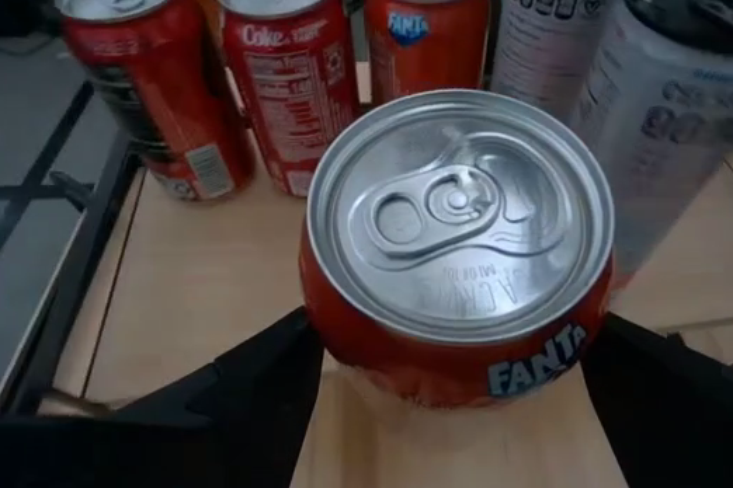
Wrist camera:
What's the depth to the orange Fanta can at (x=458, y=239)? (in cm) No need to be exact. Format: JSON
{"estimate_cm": 8}
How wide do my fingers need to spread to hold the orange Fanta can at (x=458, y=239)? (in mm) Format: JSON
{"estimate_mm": 56}
